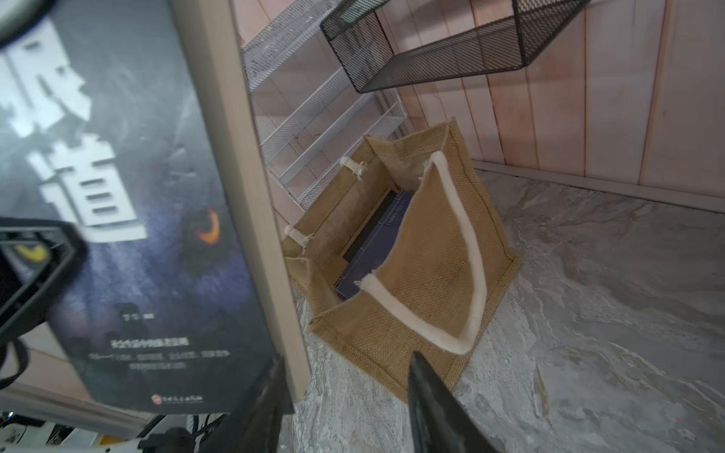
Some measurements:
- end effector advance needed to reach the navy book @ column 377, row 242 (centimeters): 25.3
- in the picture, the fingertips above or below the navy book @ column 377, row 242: below
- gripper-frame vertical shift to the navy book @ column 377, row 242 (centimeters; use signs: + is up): -9.8
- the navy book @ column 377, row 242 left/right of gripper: right
